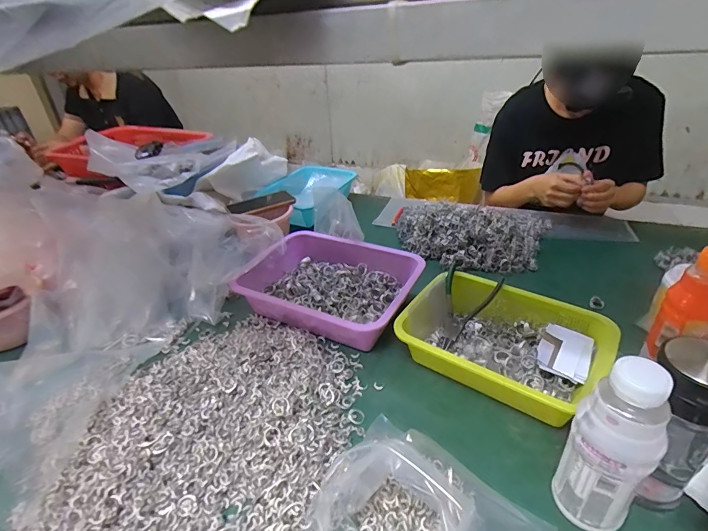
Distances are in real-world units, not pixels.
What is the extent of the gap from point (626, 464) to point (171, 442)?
18.91 inches

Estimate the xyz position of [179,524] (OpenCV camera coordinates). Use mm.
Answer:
(-187, 278, 415)

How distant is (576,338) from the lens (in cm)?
54.7

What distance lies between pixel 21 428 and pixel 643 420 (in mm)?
729

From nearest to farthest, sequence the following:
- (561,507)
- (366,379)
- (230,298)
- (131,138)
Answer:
(561,507) → (366,379) → (230,298) → (131,138)

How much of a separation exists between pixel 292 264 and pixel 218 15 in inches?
23.88

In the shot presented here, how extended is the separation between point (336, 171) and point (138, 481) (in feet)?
2.917

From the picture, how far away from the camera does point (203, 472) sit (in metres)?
0.456

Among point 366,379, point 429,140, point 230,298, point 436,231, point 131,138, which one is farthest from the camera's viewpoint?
point 429,140

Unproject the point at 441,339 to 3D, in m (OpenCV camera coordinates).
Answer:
(0.138, 0.117, 0.610)

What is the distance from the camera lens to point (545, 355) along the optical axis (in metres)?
0.526

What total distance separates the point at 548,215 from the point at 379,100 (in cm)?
116.6

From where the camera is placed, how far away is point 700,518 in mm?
397

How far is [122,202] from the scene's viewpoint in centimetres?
88.5

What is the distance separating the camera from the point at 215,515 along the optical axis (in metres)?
0.421

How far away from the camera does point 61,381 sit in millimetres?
608

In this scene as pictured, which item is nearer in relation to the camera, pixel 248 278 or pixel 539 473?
pixel 539 473

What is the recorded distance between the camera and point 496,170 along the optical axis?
1.081 m

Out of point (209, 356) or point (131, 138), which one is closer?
point (209, 356)

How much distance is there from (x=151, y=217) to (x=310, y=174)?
48.4 centimetres

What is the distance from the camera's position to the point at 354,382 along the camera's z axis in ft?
1.866

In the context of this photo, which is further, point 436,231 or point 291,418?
point 436,231

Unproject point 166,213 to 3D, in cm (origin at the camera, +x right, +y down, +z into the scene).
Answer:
(-38.0, -10.5, 78.6)
